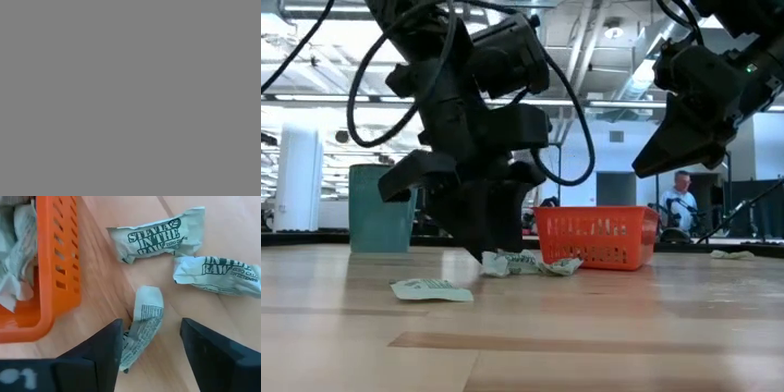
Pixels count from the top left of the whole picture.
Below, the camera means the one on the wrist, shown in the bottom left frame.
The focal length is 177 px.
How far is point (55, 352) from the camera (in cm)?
12.1
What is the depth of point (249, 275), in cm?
9.3
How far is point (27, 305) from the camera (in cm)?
10.8
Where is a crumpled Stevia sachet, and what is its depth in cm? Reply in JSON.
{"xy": [143, 322], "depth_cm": 10.3}
